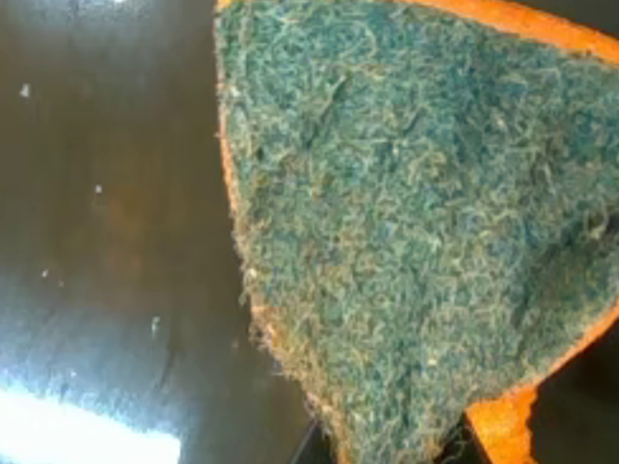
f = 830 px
Q: From where this photo was taken, how far away is the surface at (280,417)?
[A] 7.3 cm
[B] 15.5 cm
[C] 32.9 cm
[D] 3.5 cm
A: B
Q: From where this photo was taken, how far away is the scouring sponge @ (445,206)?
[A] 4.7 cm
[B] 7.9 cm
[C] 13.3 cm
[D] 2.8 cm
A: B
Q: From where this photo was taken, how far away is the surface at (495,305)?
[A] 4.6 cm
[B] 8.0 cm
[C] 1.5 cm
[D] 2.6 cm
A: B
Q: From where this photo was taken, how far away is the surface at (353,363)?
[A] 37.3 cm
[B] 8.1 cm
[C] 17.4 cm
A: B
Q: From where this photo was taken, how far away is the surface at (364,201)?
[A] 15.2 cm
[B] 28.6 cm
[C] 4.3 cm
[D] 8.1 cm
A: D
Q: From where this photo was taken, how far away is the surface at (249,62)?
[A] 3.9 cm
[B] 8.5 cm
A: B
Q: Say the depth of the surface at (498,275).
[A] 8.0 cm
[B] 5.4 cm
A: A
Q: How far does the surface at (589,318) lie from the point of view of this shot?
[A] 2.7 cm
[B] 8.1 cm
[C] 4.7 cm
[D] 1.6 cm
A: B
